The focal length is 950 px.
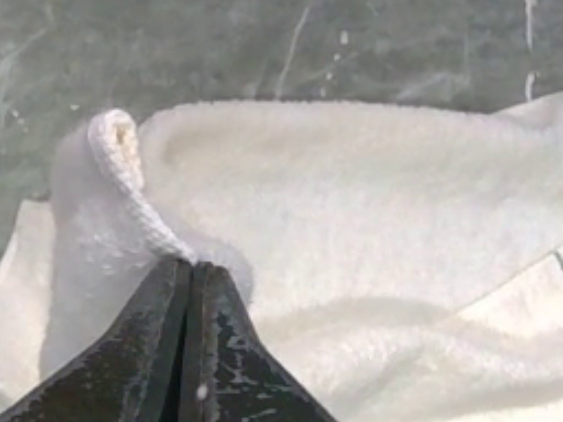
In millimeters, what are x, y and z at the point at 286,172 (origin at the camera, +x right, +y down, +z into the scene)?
(2, -19, 453)

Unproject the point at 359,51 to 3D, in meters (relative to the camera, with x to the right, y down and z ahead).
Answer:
(0.038, -0.080, 0.471)

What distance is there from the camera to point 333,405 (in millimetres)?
444

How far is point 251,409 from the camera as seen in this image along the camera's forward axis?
87 mm

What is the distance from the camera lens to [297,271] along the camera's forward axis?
0.448 m

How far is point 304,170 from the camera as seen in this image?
1.494ft

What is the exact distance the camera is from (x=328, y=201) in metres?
0.456

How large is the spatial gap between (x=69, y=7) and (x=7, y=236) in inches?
4.35

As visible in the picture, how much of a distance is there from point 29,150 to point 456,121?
208mm

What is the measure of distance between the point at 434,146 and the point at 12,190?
8.05 inches

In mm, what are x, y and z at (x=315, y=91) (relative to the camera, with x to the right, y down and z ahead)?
(16, -59, 463)

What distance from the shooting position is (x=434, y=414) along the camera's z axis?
0.456 metres

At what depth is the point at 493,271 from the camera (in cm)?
47.3

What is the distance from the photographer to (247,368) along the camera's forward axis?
98 millimetres

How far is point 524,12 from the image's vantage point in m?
0.498
